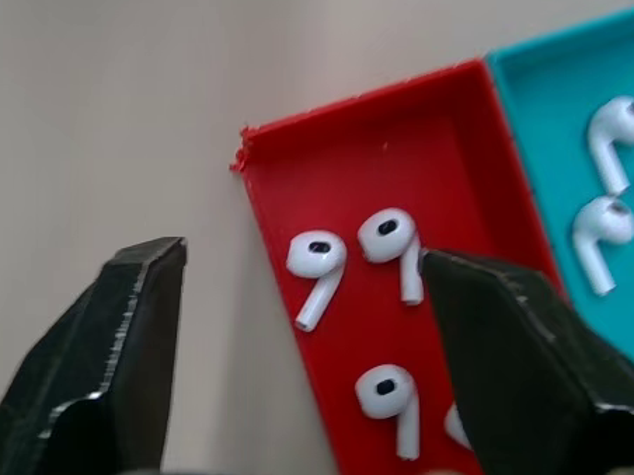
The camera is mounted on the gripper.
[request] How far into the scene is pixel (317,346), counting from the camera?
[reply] 16.7 centimeters
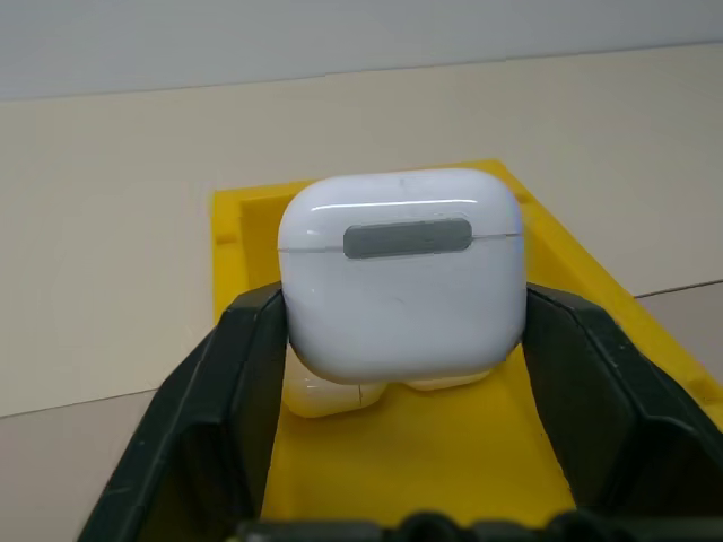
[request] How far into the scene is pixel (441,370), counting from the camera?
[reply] 9.1 centimeters
